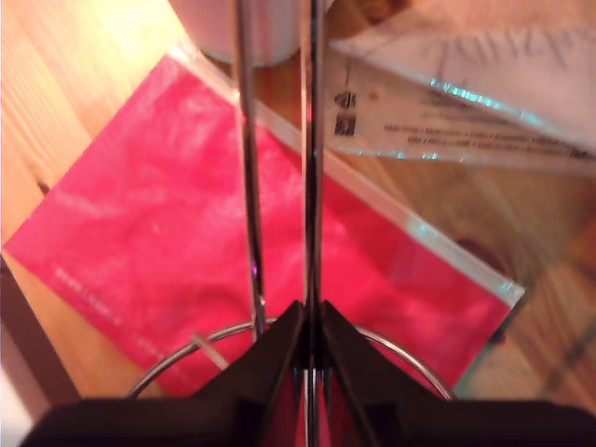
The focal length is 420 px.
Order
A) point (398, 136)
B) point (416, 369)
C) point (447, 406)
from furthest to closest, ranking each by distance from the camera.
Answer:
1. point (398, 136)
2. point (416, 369)
3. point (447, 406)

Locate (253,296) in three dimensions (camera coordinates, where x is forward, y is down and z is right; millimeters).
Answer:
(250, 42, -30)

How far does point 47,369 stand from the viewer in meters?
0.256

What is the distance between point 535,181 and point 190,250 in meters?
0.209

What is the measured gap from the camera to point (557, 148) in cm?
25.0

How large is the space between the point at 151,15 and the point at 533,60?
0.799 feet

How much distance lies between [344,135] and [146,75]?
134 mm

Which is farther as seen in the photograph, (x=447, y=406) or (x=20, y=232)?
(x=20, y=232)

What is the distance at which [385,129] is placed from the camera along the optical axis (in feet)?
0.848

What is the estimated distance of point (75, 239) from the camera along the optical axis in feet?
0.857

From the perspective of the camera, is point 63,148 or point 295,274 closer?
point 295,274

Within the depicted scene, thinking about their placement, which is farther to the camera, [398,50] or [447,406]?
[398,50]

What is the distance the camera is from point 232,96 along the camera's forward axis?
267 millimetres

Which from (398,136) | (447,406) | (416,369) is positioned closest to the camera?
(447,406)

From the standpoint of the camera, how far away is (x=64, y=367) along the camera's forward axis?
0.254 meters

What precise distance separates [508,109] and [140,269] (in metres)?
0.243

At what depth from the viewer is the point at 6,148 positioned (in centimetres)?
27.4

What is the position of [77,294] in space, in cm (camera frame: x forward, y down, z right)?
(25.7, 4.2, -13.8)

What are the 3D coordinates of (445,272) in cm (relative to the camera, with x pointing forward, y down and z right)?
(24.5, 2.7, 8.2)

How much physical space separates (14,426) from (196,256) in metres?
0.147

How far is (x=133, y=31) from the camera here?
0.912ft

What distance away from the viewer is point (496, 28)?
26.1 cm

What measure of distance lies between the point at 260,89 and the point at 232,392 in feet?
0.728
